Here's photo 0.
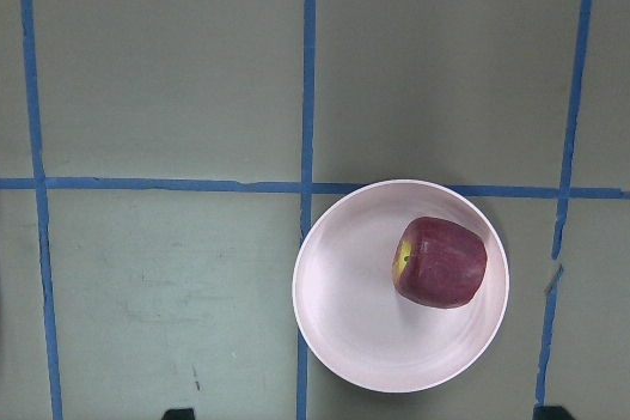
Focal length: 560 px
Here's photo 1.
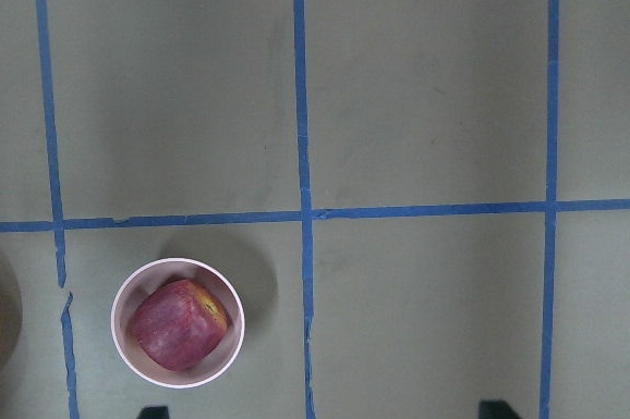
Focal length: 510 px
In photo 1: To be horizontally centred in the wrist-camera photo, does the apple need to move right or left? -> Right.
